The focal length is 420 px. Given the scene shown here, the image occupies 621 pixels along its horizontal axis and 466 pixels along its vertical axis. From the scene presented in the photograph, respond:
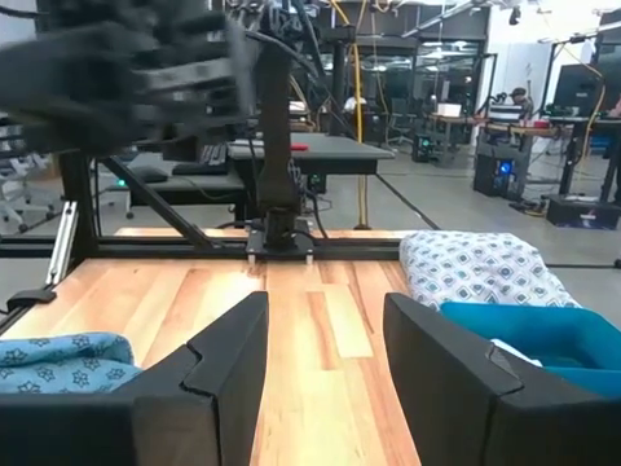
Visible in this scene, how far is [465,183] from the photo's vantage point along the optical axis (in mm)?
5445

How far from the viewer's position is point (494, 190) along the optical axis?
194.70 inches

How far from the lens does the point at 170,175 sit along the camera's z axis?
3.794ft

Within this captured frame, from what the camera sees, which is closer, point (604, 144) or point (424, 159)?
point (604, 144)

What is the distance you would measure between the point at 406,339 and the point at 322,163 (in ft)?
3.674

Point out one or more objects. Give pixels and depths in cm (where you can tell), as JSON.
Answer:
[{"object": "teal cloth", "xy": [7, 363]}, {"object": "whitish-blue cloth", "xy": [471, 269], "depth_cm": 61.3}]

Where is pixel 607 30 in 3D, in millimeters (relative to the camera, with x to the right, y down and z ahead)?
(3186, -2175, 4637)

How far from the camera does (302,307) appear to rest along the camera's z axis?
61.5 centimetres

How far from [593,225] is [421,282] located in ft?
13.199

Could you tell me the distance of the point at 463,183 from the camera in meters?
5.445

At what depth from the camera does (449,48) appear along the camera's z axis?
533.3 cm

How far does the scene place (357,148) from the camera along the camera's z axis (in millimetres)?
1306

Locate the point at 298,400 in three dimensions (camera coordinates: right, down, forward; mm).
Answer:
(-13, 172, 429)

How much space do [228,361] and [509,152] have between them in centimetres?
530.6

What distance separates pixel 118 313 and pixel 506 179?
4.963 metres

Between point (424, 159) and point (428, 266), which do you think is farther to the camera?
point (424, 159)

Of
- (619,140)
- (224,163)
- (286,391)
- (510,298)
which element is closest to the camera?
(286,391)

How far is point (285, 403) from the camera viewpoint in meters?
0.424
